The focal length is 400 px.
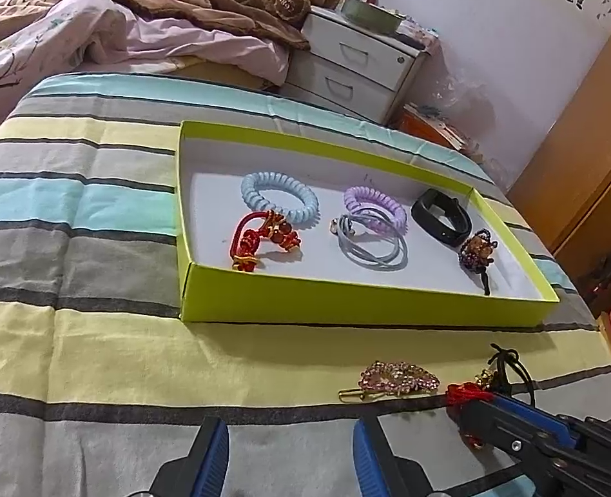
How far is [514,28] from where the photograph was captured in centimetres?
133.5

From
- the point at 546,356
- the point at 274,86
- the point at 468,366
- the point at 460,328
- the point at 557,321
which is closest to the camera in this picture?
the point at 468,366

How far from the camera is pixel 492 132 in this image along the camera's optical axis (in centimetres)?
158.4

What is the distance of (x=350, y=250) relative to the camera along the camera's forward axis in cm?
25.3

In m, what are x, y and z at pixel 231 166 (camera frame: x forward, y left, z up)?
(0.285, 0.054, 0.062)

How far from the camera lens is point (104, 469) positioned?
110 millimetres

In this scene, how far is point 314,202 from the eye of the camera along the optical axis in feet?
0.889

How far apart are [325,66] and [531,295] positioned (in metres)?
1.200

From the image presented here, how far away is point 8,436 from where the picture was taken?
100 mm

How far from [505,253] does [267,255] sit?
226 mm

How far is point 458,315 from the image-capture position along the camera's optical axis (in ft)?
0.759

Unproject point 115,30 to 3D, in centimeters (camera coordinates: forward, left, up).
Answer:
(66.2, 37.5, 47.1)

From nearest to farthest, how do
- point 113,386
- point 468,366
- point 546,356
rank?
1. point 113,386
2. point 468,366
3. point 546,356

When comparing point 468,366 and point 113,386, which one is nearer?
point 113,386

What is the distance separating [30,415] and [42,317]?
4.5 cm

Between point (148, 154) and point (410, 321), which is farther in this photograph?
point (148, 154)

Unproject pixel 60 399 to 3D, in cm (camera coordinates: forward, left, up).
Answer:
(12.1, 9.3, -5.3)

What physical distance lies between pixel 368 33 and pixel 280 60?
30.3 cm

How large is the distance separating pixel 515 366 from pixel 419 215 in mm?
144

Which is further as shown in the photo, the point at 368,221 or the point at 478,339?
the point at 368,221

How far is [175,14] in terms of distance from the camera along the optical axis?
874mm

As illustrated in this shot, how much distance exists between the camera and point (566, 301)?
0.347 meters

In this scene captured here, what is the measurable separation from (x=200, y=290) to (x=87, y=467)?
8.4 cm
